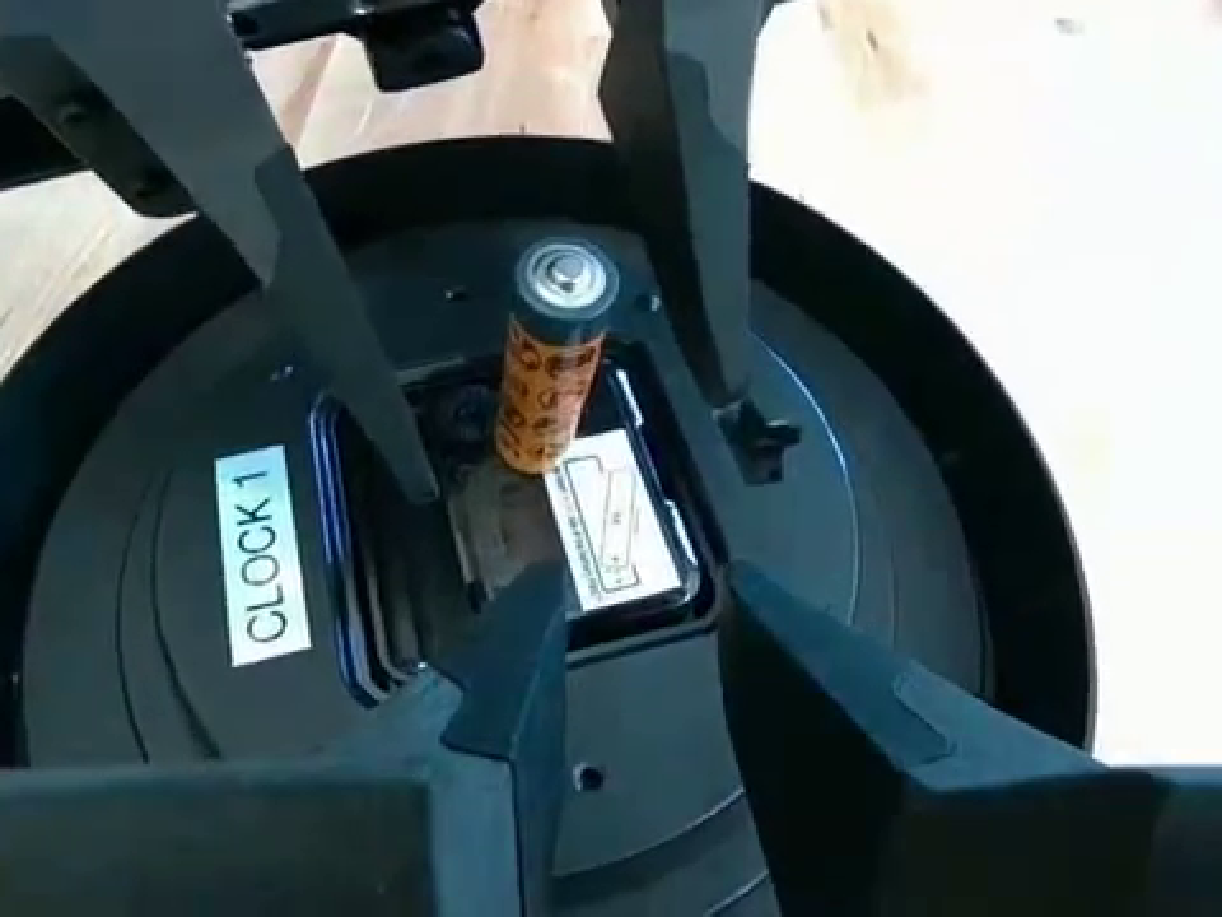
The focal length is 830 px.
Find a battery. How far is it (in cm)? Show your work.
Pixel: (546, 370)
Opposite edges: (504, 350), (600, 362)
Size in pixels = sqrt((600 - 504)^2 + (362 - 350)^2) = 97 px
True size: about 1.4 cm
Depth = focal length * true size / size in pixels = 830 * 1.4 / 97 = 12.0 cm
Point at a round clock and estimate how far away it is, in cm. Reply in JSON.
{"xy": [148, 635], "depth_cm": 13.9}
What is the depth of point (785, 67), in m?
0.289
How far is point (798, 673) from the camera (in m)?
0.075
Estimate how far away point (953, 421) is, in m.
0.167
